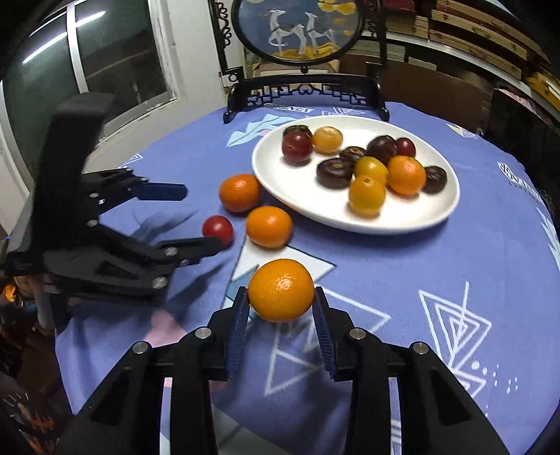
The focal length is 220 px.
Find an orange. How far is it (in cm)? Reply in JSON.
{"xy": [280, 289], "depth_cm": 10.3}
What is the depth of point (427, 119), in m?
0.408
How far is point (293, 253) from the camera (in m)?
0.186
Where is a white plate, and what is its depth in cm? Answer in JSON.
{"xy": [294, 185], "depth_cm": 23.7}
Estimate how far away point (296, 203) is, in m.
0.173
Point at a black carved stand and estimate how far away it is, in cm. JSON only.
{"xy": [354, 89], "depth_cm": 41.5}
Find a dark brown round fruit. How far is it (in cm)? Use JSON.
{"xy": [436, 176], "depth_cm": 19.3}
